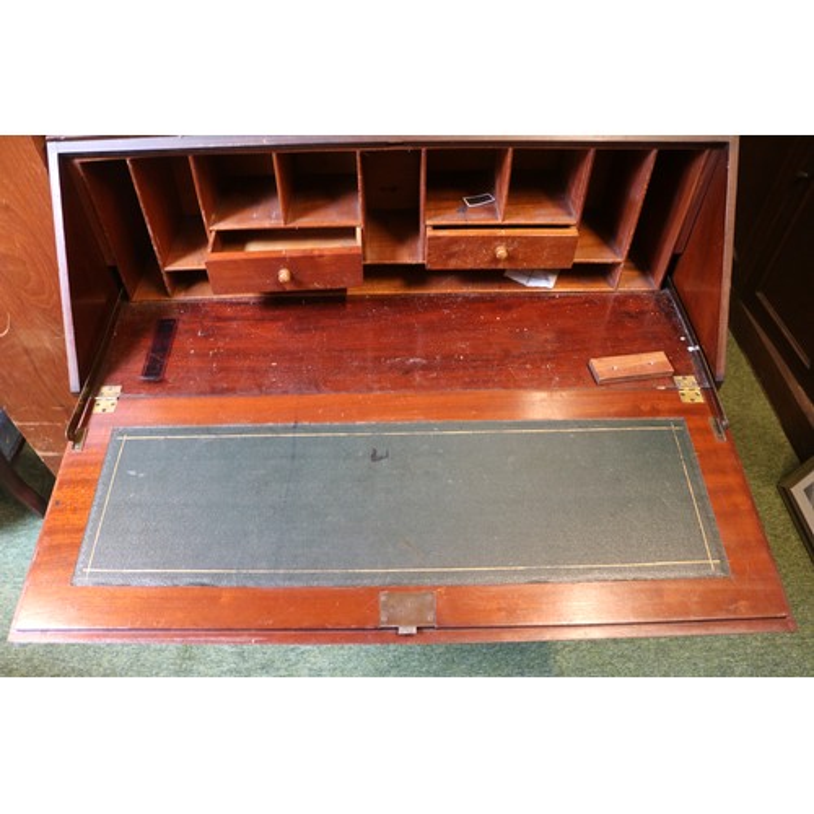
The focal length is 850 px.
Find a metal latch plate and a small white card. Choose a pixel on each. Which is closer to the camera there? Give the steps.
Metal latch plate: pixel (407, 611), depth: about 96.1 cm
Small white card: pixel (533, 279), depth: about 124.6 cm
Depths: 96.1 < 124.6
Closer to the camera: metal latch plate
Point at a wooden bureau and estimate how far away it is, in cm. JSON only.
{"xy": [396, 345], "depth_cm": 117.8}
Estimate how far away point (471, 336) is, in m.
1.19
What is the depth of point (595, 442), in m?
1.08
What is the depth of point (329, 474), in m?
1.05
